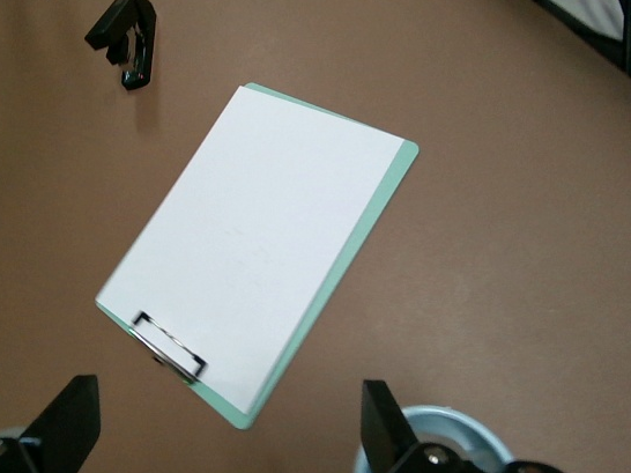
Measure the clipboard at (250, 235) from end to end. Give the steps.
Real span: about 30.4 cm
Opposite edges: (170, 366), (327, 111)
Span in the image = sqrt((327 - 170)^2 + (366 - 111)^2) = 299 px
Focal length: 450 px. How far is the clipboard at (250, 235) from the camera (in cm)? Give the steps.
Depth = focal length * real span / span in the image = 450 * 30.4 / 299 = 45.8 cm
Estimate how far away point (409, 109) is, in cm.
44.5
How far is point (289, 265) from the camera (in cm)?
42.7
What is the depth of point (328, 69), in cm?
49.7
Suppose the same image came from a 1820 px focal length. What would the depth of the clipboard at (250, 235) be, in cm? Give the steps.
Depth = focal length * real span / span in the image = 1820 * 30.4 / 299 = 185.0 cm
